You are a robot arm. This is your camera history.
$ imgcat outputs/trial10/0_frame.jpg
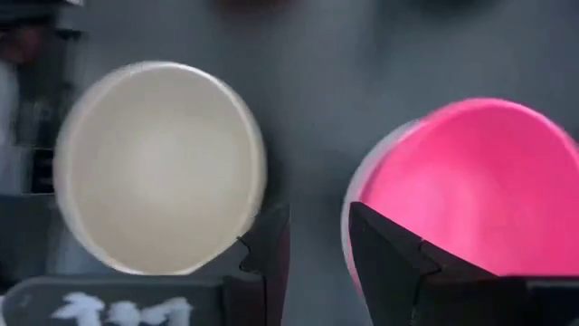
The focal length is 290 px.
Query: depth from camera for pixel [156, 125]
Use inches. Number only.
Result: 10
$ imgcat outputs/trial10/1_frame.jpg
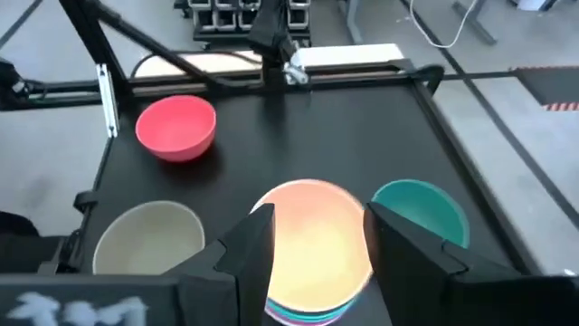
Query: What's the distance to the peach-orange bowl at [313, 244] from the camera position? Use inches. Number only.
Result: 13
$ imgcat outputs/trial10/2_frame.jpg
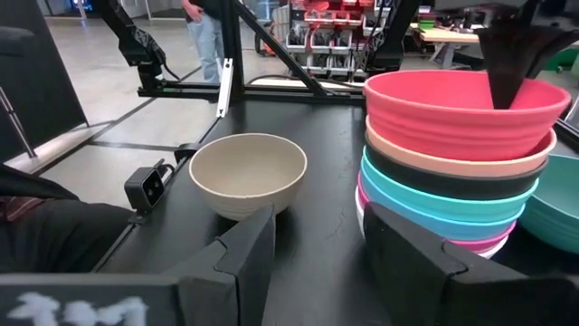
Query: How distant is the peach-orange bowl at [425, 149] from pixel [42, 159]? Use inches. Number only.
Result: 101
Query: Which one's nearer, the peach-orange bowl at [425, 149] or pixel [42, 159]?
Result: peach-orange bowl at [425, 149]
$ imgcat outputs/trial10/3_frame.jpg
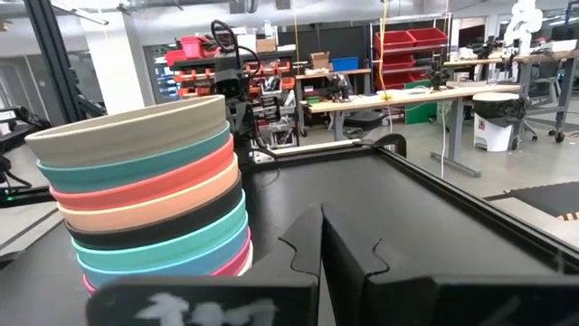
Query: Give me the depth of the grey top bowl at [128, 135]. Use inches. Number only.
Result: 7
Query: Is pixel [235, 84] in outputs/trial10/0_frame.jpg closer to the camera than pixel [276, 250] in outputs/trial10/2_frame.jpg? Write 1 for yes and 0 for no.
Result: 1
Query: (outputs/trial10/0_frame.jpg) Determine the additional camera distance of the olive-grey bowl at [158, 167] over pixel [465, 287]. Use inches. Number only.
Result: 8
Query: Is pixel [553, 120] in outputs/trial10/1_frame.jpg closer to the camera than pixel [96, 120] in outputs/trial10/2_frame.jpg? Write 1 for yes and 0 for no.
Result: 1
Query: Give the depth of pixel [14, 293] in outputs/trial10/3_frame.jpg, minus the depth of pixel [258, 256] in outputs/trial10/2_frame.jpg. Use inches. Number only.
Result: 12
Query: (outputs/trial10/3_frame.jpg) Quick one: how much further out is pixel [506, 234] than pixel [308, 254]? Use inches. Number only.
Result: 13
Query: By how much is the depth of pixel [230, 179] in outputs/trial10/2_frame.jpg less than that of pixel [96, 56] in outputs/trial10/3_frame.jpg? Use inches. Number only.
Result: 163
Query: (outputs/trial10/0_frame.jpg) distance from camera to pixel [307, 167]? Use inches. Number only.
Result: 10
